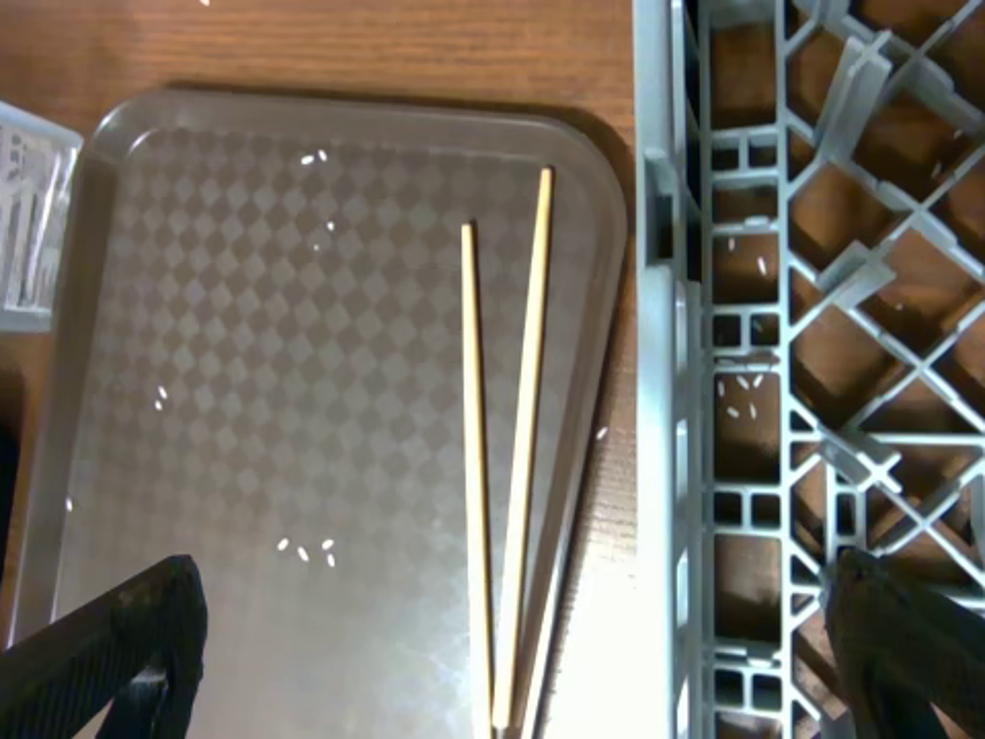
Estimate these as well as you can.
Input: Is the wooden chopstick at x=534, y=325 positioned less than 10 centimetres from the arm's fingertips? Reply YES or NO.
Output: NO
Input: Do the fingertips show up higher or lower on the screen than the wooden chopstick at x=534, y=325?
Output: lower
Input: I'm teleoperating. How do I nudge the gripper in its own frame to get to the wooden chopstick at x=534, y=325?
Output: 0.4 centimetres right, 3.1 centimetres down, 19.4 centimetres forward
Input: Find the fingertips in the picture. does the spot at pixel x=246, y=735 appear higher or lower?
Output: lower
